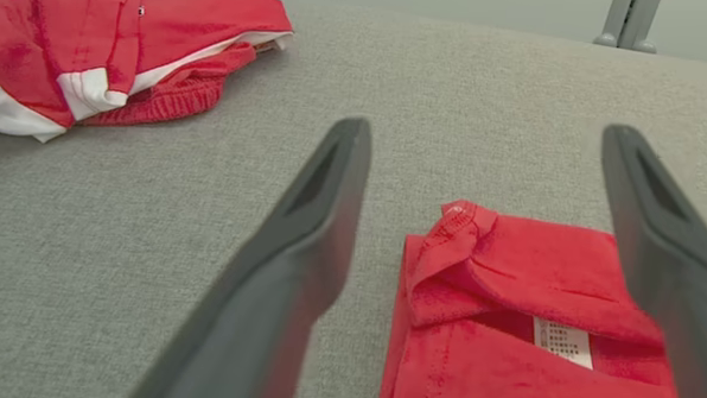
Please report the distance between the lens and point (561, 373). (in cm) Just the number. 24.2
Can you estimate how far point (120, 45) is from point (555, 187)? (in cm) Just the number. 27.4
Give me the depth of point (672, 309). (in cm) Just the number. 7.3
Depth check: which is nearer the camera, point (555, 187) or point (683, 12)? point (555, 187)
